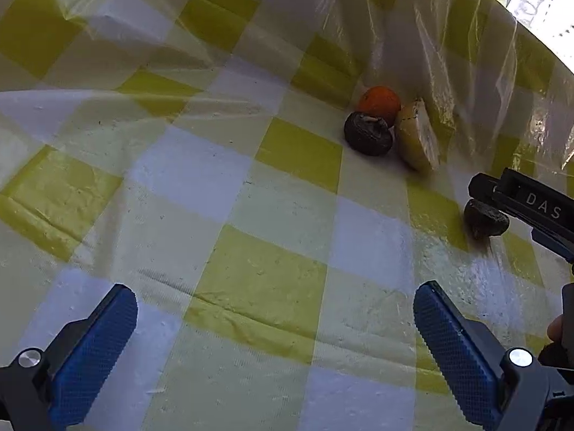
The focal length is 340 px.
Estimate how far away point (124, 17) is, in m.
0.216
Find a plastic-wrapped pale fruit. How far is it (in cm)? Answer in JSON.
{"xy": [414, 137], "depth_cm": 24.3}
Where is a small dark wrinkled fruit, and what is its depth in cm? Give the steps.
Pixel: (366, 132)
Edge pixels: (343, 128), (393, 141)
Apparent span = sqrt((393 - 343)^2 + (141 - 128)^2) = 52 px
Physical span: about 4.1 cm
Distance = focal length * physical span / apparent span = 340 * 4.1 / 52 = 26.8 cm
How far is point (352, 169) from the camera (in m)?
0.239
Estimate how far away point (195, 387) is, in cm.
11.0
